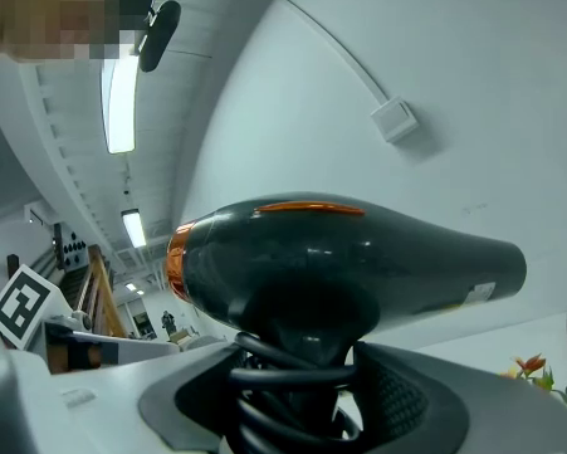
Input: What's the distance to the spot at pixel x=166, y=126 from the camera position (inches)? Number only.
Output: 56.7
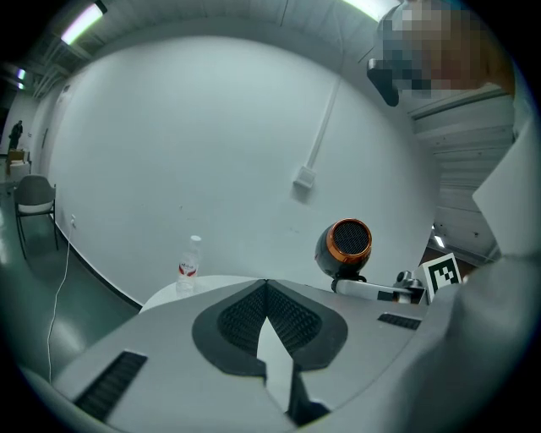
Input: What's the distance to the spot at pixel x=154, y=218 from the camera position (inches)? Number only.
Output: 21.4
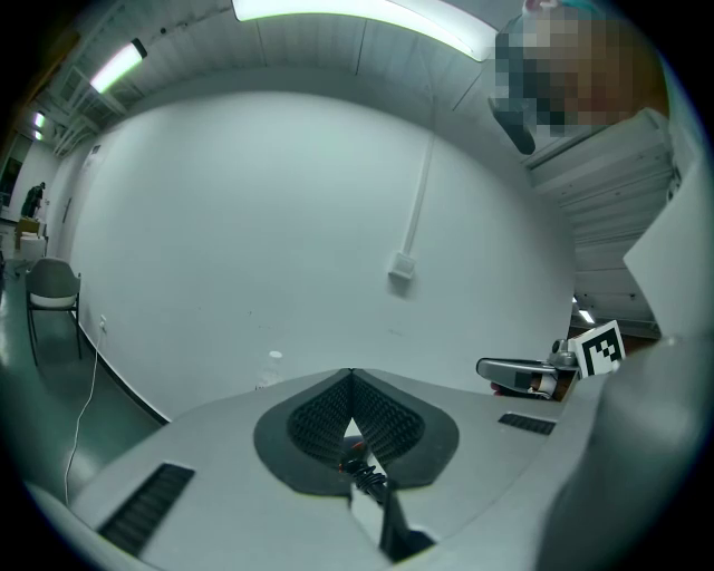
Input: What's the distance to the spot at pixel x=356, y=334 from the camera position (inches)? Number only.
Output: 25.4
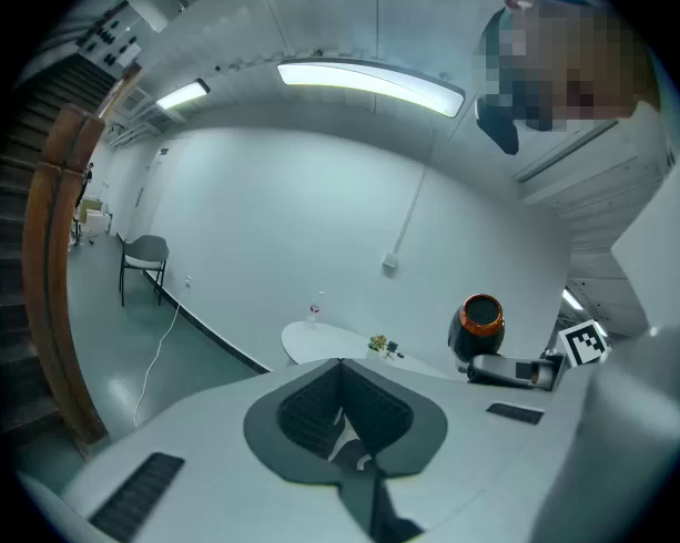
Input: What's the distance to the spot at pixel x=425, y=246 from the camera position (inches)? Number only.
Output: 44.6
